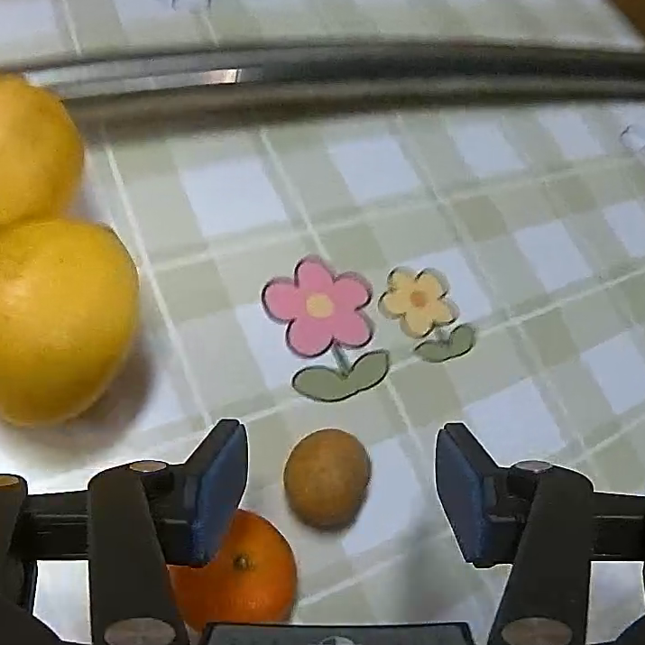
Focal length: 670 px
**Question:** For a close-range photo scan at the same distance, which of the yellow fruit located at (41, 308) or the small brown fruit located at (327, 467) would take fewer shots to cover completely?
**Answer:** The small brown fruit.

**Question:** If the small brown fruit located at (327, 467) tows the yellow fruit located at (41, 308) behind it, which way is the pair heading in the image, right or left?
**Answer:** Right.

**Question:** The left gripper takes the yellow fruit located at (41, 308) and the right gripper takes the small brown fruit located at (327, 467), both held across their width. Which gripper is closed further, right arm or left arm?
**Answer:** Right arm.

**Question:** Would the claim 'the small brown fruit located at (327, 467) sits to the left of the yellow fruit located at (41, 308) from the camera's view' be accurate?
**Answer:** No.

